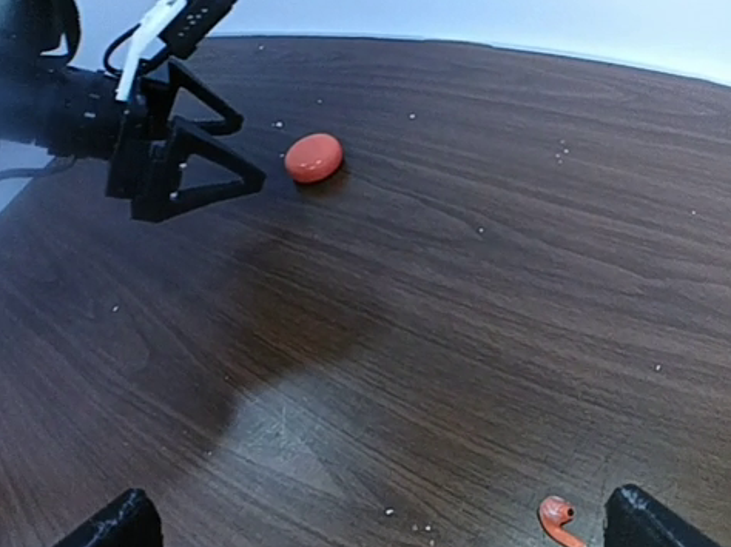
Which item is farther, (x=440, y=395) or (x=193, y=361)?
(x=193, y=361)

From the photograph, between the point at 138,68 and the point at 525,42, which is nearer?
the point at 138,68

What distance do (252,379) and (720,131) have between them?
1.303 feet

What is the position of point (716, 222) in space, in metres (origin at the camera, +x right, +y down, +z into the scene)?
(0.234, -0.032, 0.294)

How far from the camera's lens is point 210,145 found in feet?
0.989

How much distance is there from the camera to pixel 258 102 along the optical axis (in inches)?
21.45

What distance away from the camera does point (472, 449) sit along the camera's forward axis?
258 mm

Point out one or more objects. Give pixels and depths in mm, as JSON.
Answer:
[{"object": "red earbud", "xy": [552, 512], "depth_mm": 213}]

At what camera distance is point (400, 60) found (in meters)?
0.520

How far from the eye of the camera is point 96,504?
0.952ft

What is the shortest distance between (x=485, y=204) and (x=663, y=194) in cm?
13.0

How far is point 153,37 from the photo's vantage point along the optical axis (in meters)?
0.271

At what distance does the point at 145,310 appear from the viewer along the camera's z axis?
389mm

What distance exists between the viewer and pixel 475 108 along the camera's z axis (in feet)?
1.420

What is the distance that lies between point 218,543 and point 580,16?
0.520 meters

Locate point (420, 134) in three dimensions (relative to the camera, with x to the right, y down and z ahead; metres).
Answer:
(0.046, -0.117, 0.430)

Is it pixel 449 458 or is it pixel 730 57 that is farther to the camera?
pixel 730 57

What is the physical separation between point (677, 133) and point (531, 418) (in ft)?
0.859
